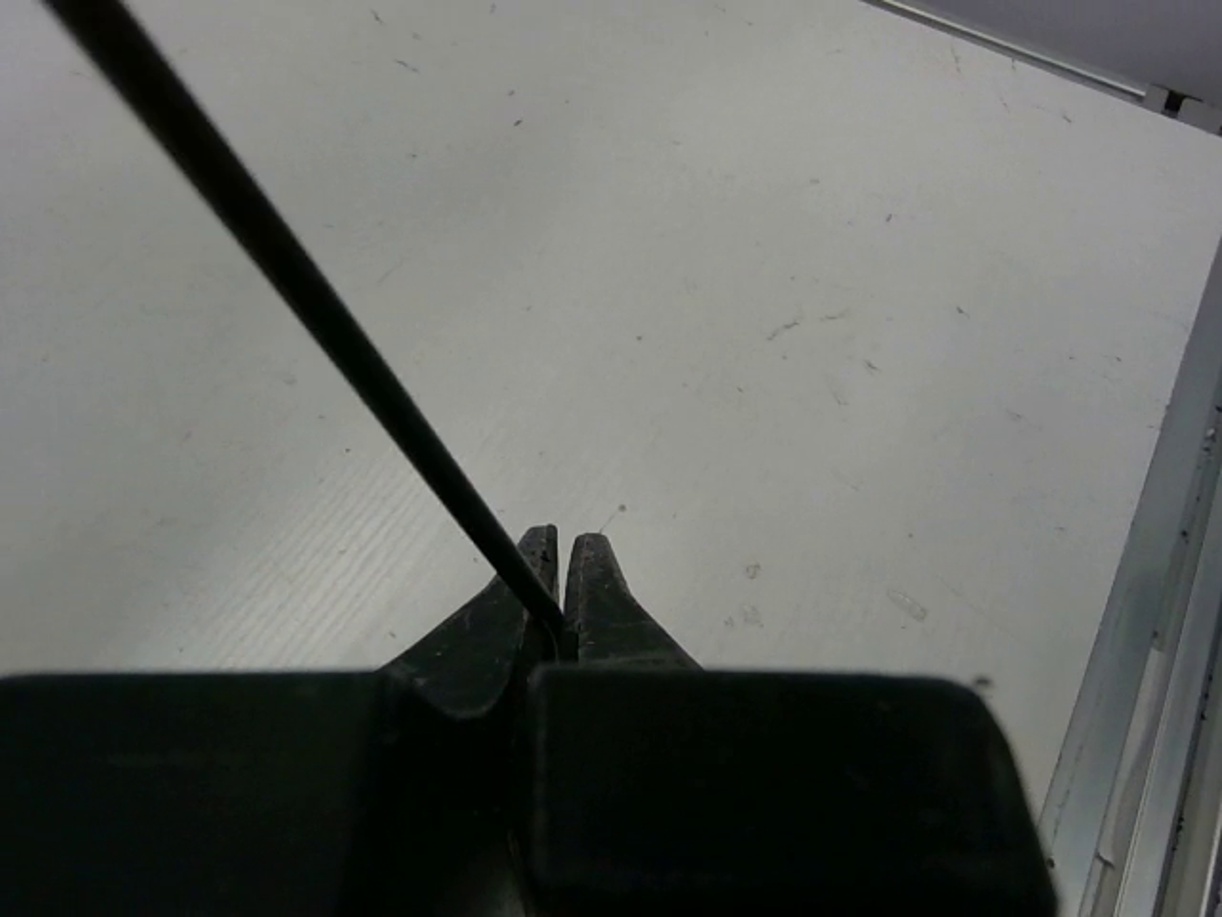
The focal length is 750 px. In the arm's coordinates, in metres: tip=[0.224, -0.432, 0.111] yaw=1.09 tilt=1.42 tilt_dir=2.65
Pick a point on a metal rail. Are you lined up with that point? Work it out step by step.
Metal rail: pixel (1169, 633)
Where the gripper would land if lowered straight down: (561, 676)
Offset right in the picture ≈ 0.202 m
Offset up in the picture ≈ 0.017 m
Picture right, in the arm's axes = (cos(yaw), sin(yaw)) = (cos(1.09), sin(1.09)) = (0.462, 0.887)
Picture up, in the arm's axes = (-sin(yaw), cos(yaw)) = (-0.887, 0.462)
Move = offset right × picture right + offset up × picture up = 0.202 × (0.462, 0.887) + 0.017 × (-0.887, 0.462) = (0.078, 0.187) m
New position = tip + move = (0.224, -0.432) + (0.078, 0.187) = (0.302, -0.245) m
Distance to move = √(0.078² + 0.187²) = 0.203 m
Lined up (within 0.02 m)? 0.203 ≥ 0.02, so no
